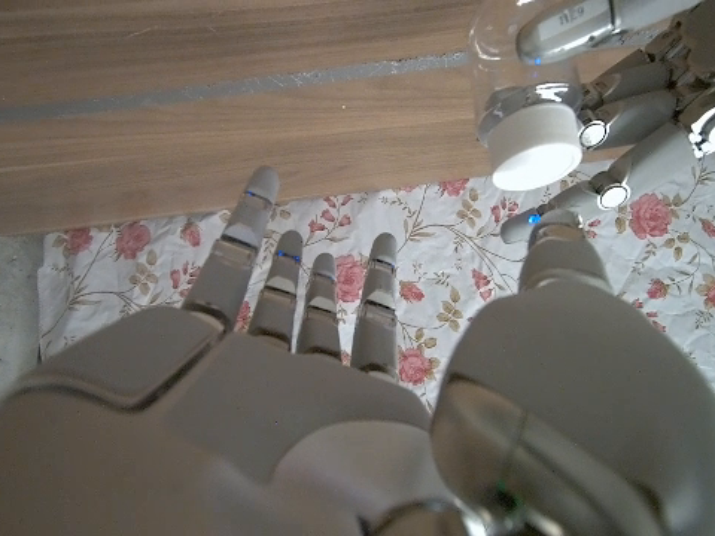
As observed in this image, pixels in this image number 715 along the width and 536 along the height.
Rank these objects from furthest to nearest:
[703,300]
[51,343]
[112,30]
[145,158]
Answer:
[703,300] → [51,343] → [145,158] → [112,30]

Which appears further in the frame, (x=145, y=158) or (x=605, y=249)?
(x=605, y=249)

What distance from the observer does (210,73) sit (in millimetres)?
323

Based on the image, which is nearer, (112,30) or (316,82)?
(112,30)

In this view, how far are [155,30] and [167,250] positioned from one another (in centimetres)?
36.7

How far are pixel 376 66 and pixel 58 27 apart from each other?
0.266 meters

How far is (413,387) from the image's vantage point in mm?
543

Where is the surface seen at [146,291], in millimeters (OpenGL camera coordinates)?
(-353, -36, -551)

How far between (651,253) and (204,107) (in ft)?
2.511

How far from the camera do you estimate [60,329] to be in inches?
20.66

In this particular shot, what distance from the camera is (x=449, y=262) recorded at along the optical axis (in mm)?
596

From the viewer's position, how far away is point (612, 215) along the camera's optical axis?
63.2 centimetres

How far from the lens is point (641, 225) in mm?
628

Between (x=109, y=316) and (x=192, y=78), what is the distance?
1.322ft

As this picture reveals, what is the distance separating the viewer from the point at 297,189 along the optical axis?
0.556 m

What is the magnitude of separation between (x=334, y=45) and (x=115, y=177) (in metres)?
0.340

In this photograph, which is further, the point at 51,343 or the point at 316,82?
the point at 51,343

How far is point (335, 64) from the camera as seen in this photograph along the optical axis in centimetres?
33.9

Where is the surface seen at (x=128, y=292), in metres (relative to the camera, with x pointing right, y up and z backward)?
(-0.380, -0.039, -0.547)

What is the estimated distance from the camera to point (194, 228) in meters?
0.581

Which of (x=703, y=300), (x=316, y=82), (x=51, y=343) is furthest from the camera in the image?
(x=703, y=300)

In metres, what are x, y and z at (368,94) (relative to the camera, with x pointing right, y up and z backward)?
(0.012, 0.181, -0.382)

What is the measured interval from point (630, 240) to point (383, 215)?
0.464 metres
